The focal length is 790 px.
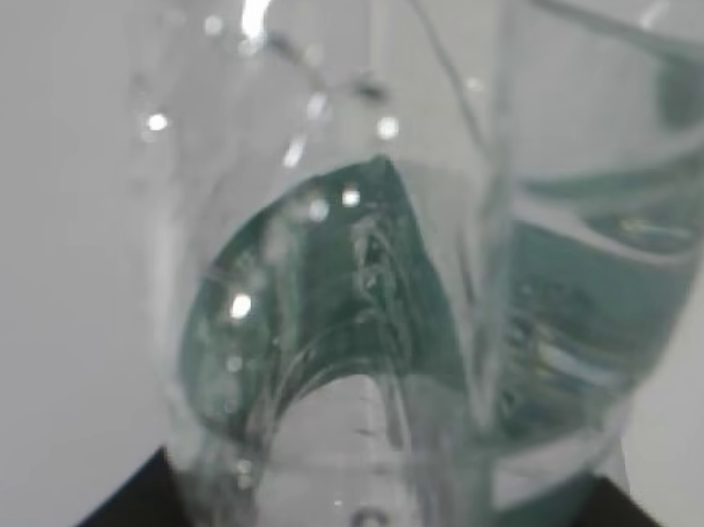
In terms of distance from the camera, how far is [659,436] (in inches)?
13.16

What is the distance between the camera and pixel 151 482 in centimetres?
9.1

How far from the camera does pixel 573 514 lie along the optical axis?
8.8 centimetres

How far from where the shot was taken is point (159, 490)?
89 millimetres

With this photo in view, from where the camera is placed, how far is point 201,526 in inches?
3.51

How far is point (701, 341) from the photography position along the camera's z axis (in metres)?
0.294
